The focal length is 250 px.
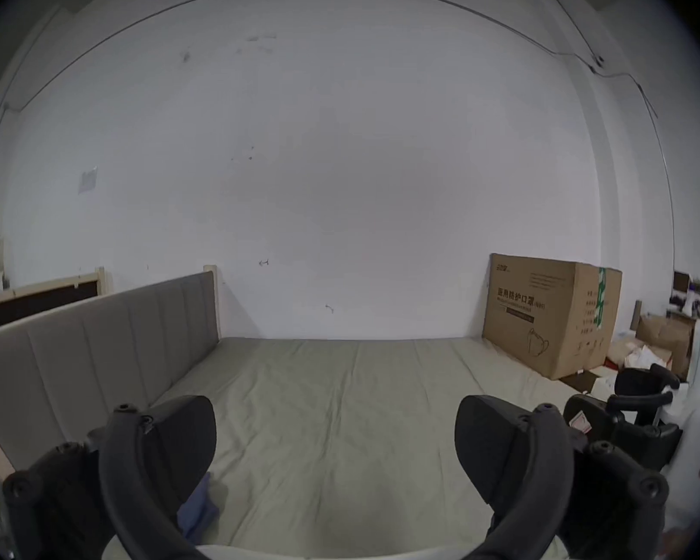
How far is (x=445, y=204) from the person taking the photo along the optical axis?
1.214m

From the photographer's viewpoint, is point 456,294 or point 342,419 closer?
point 342,419

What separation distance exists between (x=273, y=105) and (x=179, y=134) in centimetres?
57.3

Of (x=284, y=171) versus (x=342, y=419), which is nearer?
(x=342, y=419)

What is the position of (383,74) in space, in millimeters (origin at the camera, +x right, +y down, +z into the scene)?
(212, -1179, 1087)

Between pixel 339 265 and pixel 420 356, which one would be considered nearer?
pixel 420 356

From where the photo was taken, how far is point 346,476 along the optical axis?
1.340ft

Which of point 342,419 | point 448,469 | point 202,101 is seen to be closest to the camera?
point 448,469

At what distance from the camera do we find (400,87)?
110.4cm

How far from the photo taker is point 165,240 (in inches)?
42.98

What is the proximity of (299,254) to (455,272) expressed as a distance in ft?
2.719

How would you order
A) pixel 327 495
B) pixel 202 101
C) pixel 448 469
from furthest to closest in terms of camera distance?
pixel 202 101
pixel 448 469
pixel 327 495

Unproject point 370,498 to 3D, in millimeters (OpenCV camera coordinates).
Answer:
(47, 420, 350)

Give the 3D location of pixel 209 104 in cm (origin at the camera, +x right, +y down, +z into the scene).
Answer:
(-78.0, -101.7, 101.4)

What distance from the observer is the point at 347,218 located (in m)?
1.179

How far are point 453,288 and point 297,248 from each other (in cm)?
85.9

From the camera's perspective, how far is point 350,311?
1239 mm

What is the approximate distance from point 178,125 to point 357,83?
3.445 ft

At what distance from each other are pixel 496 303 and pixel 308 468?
4.130 ft

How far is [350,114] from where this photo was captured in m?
1.106

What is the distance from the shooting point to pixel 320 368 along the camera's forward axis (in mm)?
910

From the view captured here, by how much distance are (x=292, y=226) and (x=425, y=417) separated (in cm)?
98.6

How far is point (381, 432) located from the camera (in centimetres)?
55.9
